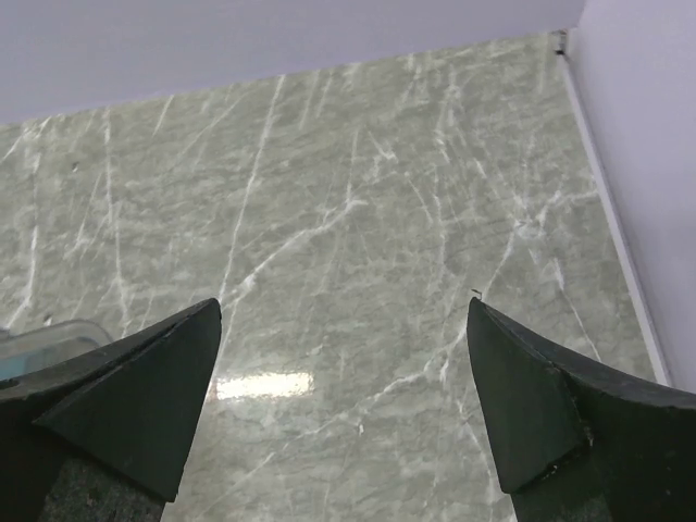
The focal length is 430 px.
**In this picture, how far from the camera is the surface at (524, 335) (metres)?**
Maybe 0.110 m.

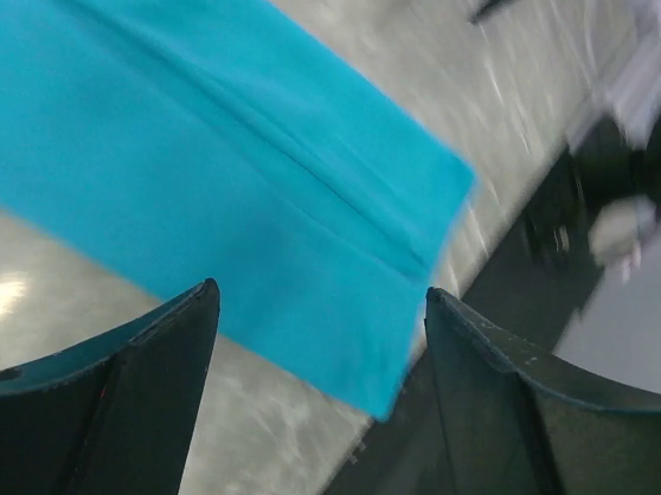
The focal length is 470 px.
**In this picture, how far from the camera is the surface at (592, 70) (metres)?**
Maybe 0.521 m.

